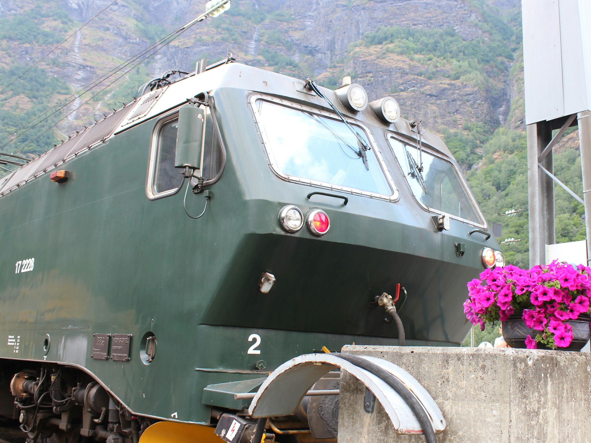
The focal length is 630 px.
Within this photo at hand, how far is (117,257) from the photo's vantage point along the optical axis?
4.96 m

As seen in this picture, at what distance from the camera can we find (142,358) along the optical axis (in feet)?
14.6

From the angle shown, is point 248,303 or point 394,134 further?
point 394,134

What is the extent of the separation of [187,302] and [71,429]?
292 centimetres

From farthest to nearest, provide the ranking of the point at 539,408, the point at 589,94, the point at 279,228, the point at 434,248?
1. the point at 589,94
2. the point at 434,248
3. the point at 279,228
4. the point at 539,408

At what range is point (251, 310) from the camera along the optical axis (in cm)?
407

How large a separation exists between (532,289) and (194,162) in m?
2.21

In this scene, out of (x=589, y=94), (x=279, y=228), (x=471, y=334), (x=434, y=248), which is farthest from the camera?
(x=471, y=334)

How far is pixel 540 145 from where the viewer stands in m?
6.61

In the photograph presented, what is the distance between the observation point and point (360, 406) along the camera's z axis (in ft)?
10.2

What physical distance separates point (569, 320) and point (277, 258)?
69.1 inches

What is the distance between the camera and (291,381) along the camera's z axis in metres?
3.40

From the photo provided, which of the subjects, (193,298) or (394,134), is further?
(394,134)

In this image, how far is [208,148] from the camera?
431 cm

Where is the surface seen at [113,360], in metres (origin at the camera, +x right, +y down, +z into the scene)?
(-1.32, 1.01, 4.72)

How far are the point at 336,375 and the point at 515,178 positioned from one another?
146 ft

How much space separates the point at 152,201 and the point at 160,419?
1514 millimetres

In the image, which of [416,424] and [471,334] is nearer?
[416,424]

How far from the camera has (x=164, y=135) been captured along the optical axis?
15.9ft

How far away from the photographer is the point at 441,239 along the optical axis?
4.80 metres

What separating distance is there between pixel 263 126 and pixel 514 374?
253cm

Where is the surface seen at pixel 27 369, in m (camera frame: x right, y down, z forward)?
(-2.81, 1.55, 6.91)

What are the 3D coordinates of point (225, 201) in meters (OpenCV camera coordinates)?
(-0.44, -0.13, 4.07)
